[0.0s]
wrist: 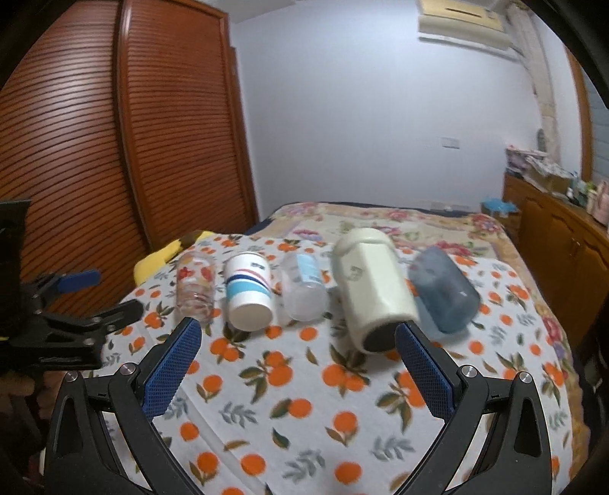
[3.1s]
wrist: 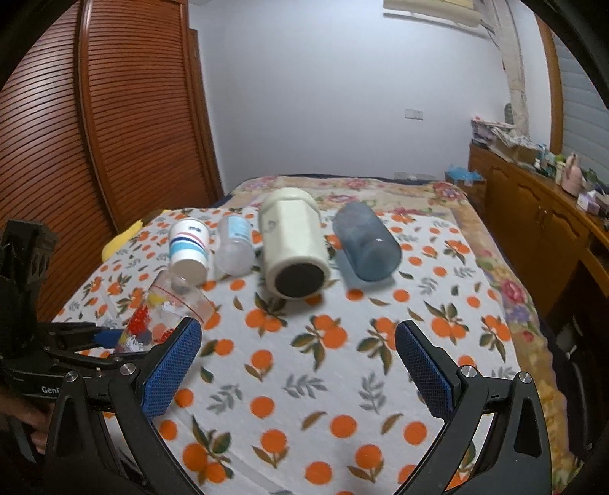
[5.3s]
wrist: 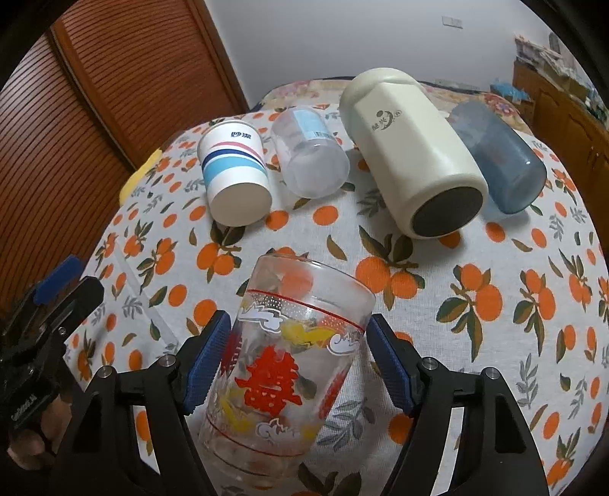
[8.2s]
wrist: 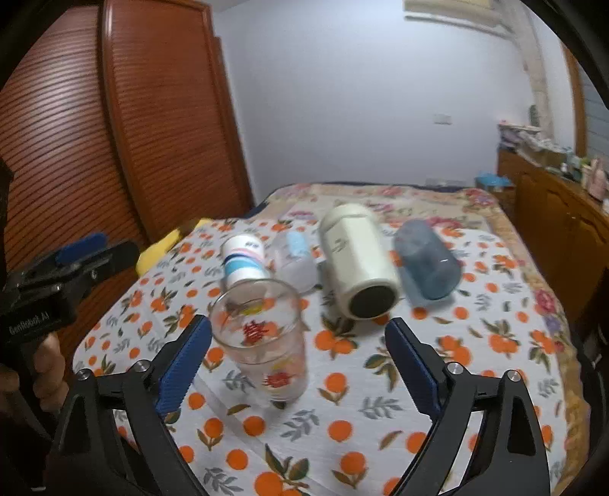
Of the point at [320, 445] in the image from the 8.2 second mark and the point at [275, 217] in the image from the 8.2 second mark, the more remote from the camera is the point at [275, 217] in the image from the 8.2 second mark.
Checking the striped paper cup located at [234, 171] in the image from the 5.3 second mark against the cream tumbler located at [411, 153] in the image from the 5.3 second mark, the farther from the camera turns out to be the striped paper cup.
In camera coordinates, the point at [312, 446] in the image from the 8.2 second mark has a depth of 145 millimeters.
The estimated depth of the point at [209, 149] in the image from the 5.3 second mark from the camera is 180 millimeters.
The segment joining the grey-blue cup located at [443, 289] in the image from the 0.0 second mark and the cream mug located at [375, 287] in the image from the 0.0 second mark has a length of 89 millimeters.
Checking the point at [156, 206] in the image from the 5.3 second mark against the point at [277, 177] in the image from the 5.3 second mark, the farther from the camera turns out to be the point at [156, 206] in the image from the 5.3 second mark.
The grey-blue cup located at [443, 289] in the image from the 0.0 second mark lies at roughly 220 millimeters from the camera.
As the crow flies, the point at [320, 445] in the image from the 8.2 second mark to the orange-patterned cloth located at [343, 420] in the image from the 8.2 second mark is 30 millimeters.
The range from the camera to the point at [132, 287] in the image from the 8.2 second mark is 367 millimeters.
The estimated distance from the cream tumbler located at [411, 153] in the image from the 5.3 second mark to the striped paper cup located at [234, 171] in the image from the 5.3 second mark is 122 millimeters.
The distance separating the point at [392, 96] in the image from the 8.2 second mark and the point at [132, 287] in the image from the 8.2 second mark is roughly 2123 millimeters.
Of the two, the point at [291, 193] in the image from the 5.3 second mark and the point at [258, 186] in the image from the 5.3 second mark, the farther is the point at [291, 193] in the image from the 5.3 second mark.
